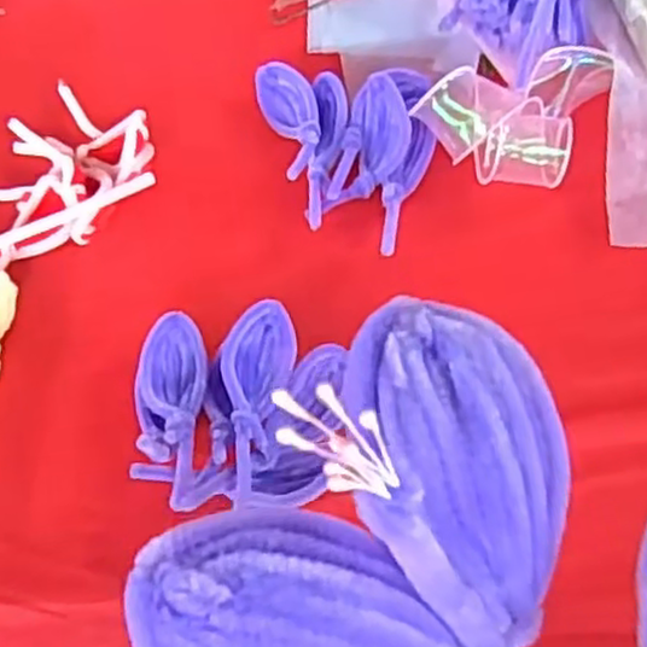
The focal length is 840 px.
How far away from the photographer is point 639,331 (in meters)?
0.442

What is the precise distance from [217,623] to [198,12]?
0.566m

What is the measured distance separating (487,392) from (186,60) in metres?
0.498

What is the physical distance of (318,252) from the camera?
0.488m

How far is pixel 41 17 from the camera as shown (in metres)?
0.662

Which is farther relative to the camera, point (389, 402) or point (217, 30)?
point (217, 30)

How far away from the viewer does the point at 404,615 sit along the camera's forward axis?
5.69 inches

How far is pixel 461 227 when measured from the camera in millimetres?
487

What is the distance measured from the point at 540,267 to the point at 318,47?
23.3 centimetres

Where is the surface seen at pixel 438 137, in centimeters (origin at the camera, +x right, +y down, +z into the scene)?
(7.0, -11.4, 50.2)

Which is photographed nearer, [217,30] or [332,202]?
[332,202]

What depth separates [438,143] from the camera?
51.0 centimetres

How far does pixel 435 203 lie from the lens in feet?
1.626

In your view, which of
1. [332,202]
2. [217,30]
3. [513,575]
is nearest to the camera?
[513,575]

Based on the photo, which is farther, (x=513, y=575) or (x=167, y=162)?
(x=167, y=162)

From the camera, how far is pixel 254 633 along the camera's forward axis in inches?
5.19

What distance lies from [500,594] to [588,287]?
331 millimetres

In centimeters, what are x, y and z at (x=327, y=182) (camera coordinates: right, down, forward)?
(0.3, -8.7, 51.1)

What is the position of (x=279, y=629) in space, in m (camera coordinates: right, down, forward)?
(-0.007, 0.048, 0.133)

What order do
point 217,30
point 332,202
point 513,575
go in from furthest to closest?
point 217,30 > point 332,202 > point 513,575

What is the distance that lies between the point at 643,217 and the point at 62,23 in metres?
0.464

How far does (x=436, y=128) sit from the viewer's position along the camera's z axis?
1.639 feet

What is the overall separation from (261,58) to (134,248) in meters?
0.172
